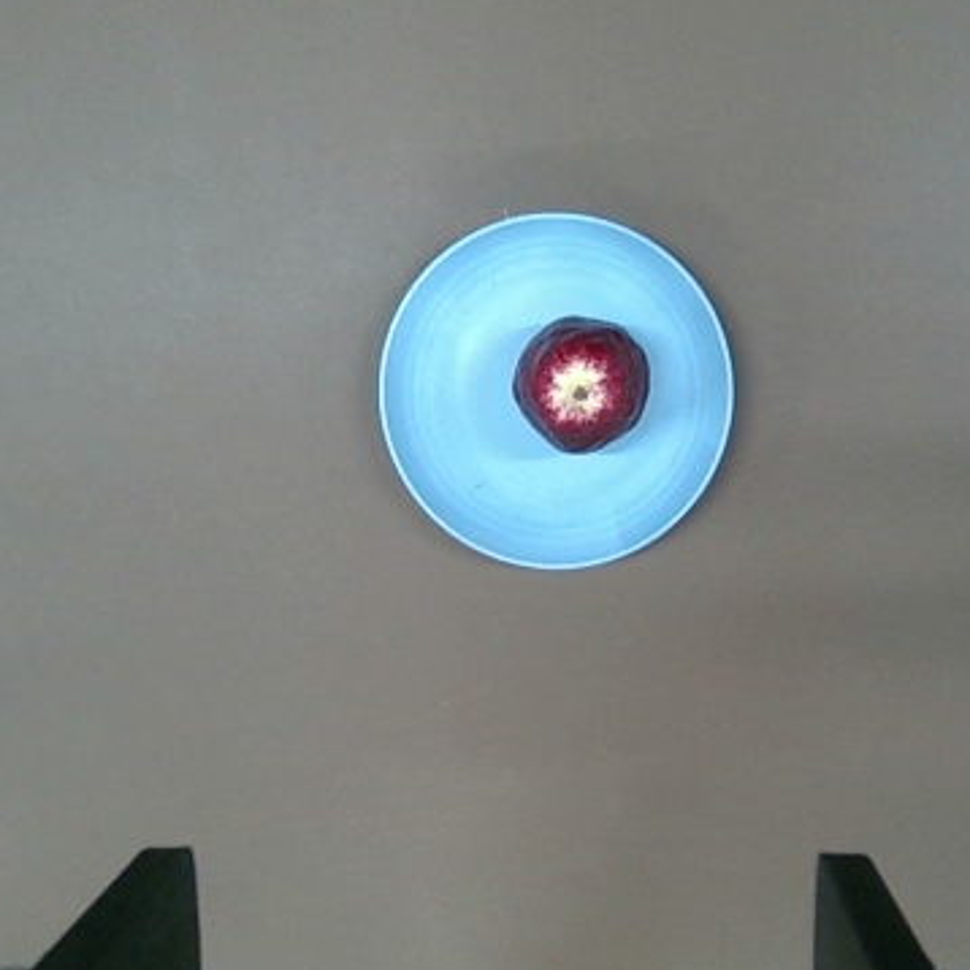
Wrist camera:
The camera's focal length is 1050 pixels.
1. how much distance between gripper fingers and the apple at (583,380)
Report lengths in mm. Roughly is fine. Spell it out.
Three hundred eighty-seven millimetres
